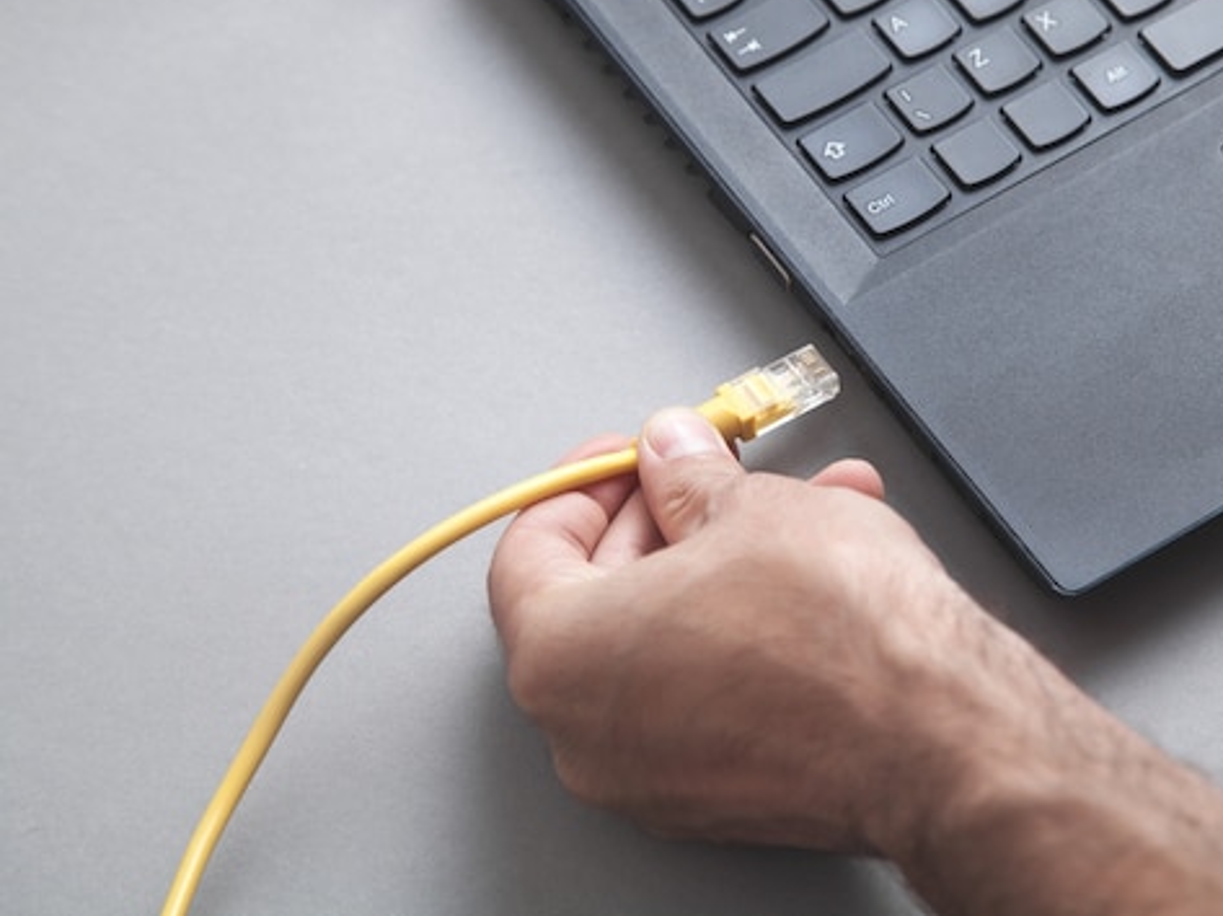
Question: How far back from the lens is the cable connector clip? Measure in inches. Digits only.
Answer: 23.7

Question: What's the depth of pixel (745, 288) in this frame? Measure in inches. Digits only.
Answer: 25.0

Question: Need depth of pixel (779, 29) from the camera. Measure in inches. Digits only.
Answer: 24.6

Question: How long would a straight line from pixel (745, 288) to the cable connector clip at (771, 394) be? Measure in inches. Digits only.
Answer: 1.6

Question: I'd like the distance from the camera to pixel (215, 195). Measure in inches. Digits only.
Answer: 25.4

